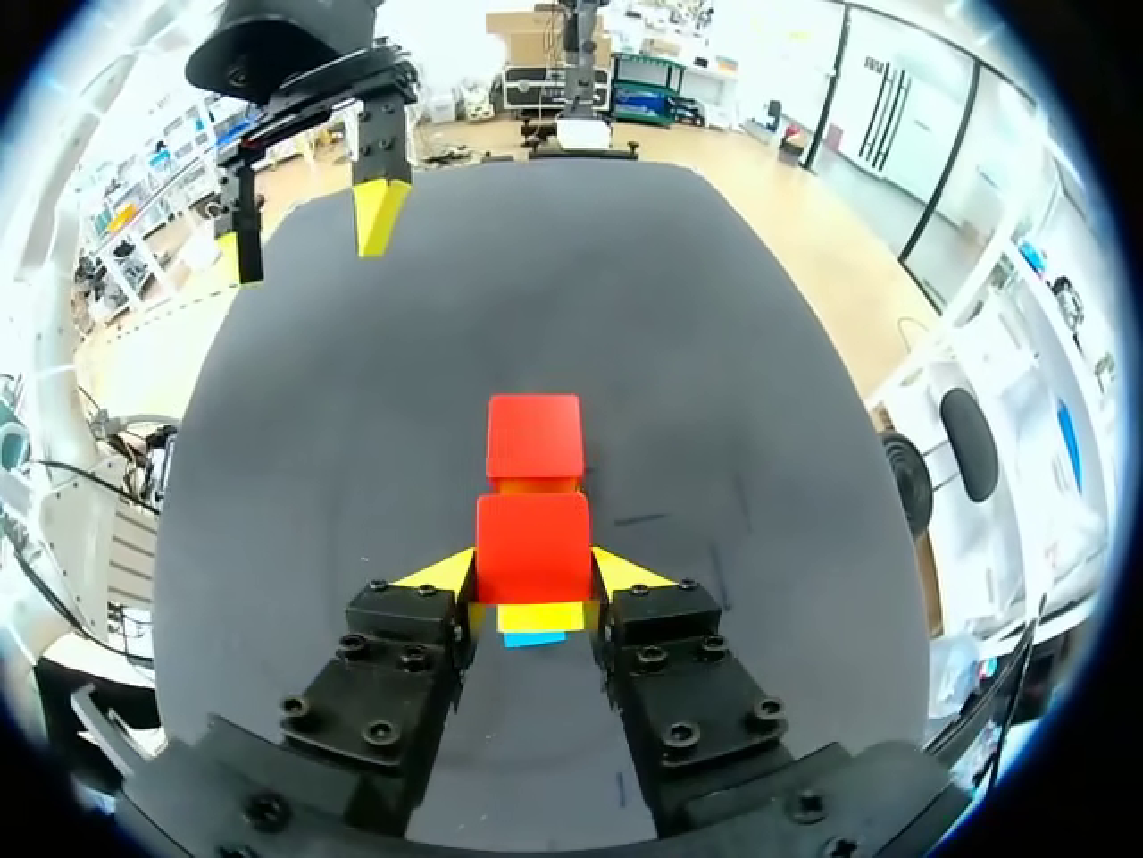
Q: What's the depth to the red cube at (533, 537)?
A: Approximately 3.7 inches.
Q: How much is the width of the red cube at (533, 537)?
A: Maybe 1.2 inches.
